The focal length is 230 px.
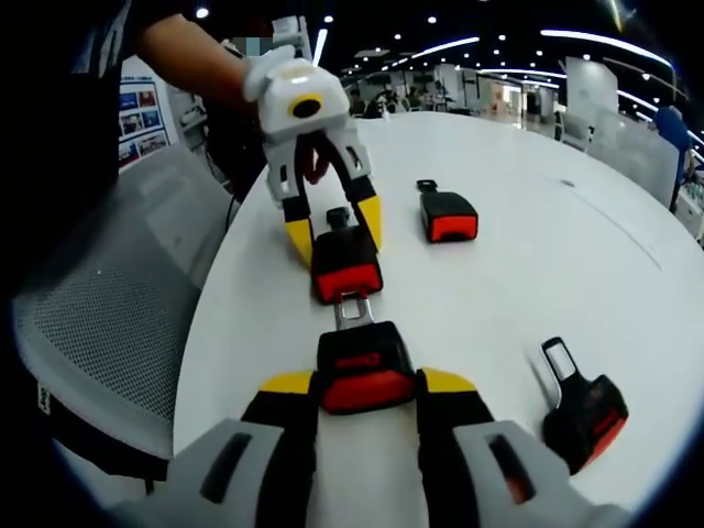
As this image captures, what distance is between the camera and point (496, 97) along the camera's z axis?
3.579 m

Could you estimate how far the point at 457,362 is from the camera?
0.125 m

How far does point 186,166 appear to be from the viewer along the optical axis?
0.284 m

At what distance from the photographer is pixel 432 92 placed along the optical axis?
4213mm

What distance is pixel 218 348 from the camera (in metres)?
0.157

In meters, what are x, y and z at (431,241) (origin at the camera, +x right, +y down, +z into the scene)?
(0.067, -0.027, 0.209)

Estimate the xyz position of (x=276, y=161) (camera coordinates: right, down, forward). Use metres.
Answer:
(-0.074, -0.097, 0.181)

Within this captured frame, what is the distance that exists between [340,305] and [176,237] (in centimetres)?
25.9

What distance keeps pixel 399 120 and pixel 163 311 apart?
1.240 metres

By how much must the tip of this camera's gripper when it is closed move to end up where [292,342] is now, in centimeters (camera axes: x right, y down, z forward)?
(-5.3, -1.0, 3.0)

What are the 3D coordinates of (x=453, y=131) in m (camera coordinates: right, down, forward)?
(0.330, -0.490, 0.668)

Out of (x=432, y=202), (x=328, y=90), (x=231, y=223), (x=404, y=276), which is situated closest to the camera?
(x=328, y=90)

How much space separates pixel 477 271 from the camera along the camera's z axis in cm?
17.8

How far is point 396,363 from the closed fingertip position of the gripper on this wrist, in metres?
0.026

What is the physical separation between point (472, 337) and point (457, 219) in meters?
0.107

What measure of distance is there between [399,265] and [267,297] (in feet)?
0.390

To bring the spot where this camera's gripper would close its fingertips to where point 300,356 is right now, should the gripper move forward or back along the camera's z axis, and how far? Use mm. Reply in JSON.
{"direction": "forward", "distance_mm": 20}

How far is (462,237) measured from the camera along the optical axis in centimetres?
20.2

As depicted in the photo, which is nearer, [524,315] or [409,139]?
[524,315]

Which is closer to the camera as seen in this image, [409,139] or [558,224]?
[558,224]

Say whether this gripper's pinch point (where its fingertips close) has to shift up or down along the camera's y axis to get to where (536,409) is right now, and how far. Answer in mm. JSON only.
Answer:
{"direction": "down", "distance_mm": 19}

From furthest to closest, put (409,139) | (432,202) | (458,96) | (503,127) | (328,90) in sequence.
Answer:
1. (458,96)
2. (503,127)
3. (409,139)
4. (432,202)
5. (328,90)

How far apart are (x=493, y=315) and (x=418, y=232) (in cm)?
11.7

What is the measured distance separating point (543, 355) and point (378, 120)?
1.364m

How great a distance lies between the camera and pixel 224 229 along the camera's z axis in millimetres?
346

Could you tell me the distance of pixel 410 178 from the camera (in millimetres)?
346

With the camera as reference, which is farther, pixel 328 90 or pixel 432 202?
pixel 432 202
